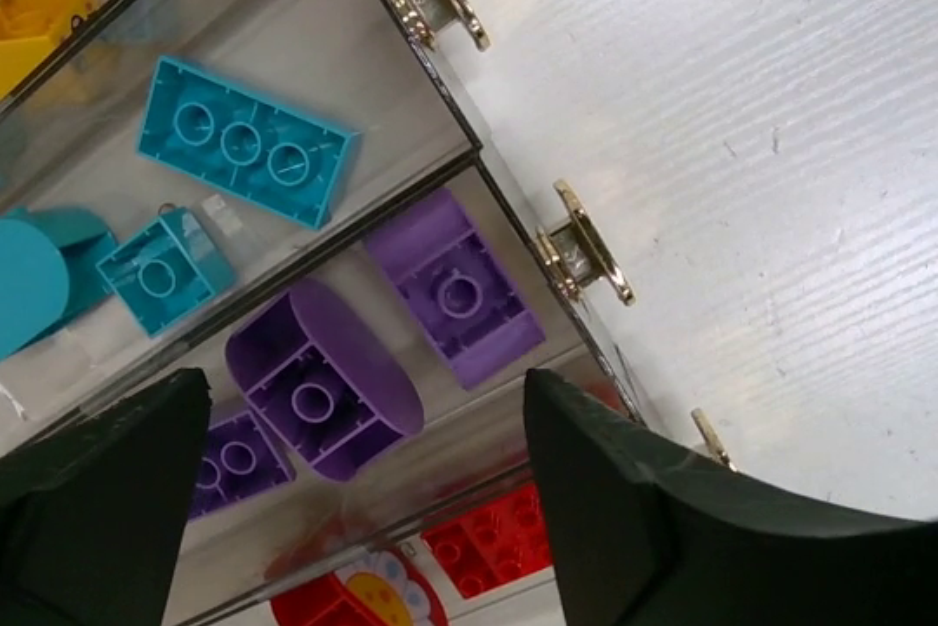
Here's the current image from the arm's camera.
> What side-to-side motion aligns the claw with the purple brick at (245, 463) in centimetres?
4.5 left
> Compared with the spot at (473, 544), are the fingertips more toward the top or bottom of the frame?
Top
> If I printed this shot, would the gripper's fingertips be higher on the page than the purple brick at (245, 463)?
Yes
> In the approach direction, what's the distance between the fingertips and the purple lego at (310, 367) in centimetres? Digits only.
3.7
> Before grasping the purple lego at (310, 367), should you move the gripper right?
No
